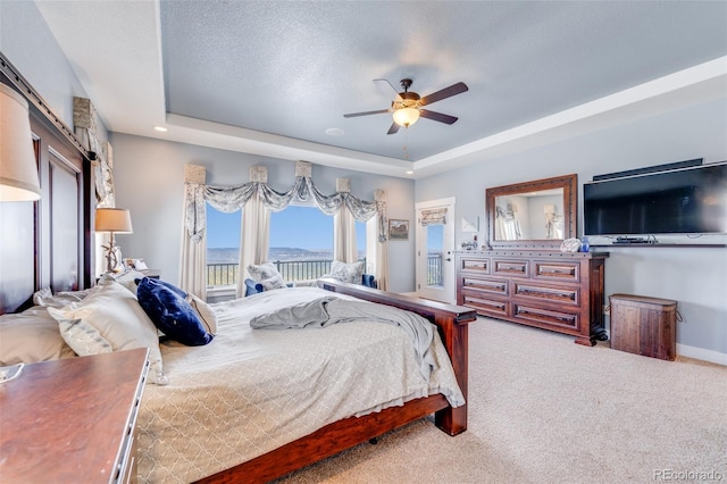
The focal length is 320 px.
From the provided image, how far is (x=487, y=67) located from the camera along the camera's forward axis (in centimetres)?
292

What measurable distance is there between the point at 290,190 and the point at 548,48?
3.97 metres

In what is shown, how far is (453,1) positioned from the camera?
6.98 ft

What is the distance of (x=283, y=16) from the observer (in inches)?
88.6

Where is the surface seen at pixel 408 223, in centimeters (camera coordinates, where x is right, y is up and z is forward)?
(97, 41, 684)

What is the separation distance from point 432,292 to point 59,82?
19.7 ft

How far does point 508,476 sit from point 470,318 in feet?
2.76

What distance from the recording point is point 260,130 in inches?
174

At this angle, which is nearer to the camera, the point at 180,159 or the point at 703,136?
the point at 703,136

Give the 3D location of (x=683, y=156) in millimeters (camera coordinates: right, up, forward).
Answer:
(3485, 935, 3445)

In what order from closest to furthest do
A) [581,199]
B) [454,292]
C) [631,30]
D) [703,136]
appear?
[631,30]
[703,136]
[581,199]
[454,292]

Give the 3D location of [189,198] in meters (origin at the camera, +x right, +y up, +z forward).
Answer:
(-2.44, 0.61, 4.43)

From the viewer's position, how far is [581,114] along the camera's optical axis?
12.0 feet

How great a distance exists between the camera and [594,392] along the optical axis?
8.55 ft

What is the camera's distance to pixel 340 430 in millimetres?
1694

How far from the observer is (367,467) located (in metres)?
1.77

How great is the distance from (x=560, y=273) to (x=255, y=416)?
160 inches

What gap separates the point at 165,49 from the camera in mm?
2609

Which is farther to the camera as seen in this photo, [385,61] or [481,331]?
[481,331]

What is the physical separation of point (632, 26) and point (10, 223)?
13.2 feet

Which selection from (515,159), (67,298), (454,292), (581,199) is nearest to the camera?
(67,298)

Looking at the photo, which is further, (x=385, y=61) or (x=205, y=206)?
(x=205, y=206)

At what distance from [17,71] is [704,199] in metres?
5.44
